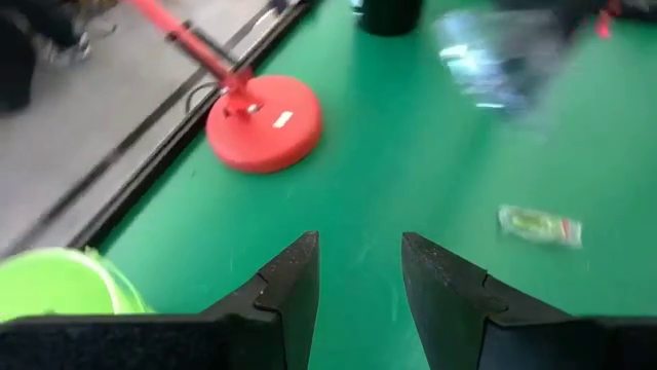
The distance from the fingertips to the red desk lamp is 32.4 centimetres.
